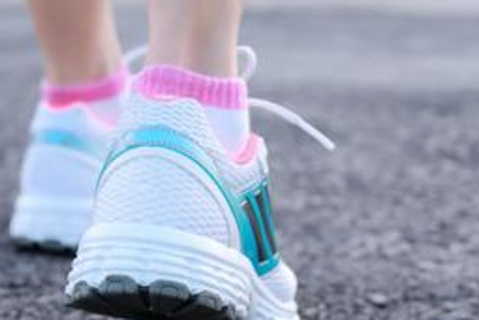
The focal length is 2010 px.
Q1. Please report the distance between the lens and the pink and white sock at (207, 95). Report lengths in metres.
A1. 1.083 m

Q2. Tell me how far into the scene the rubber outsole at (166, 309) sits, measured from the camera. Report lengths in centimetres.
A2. 103.3 cm

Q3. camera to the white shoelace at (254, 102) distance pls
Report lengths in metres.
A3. 1.145 m

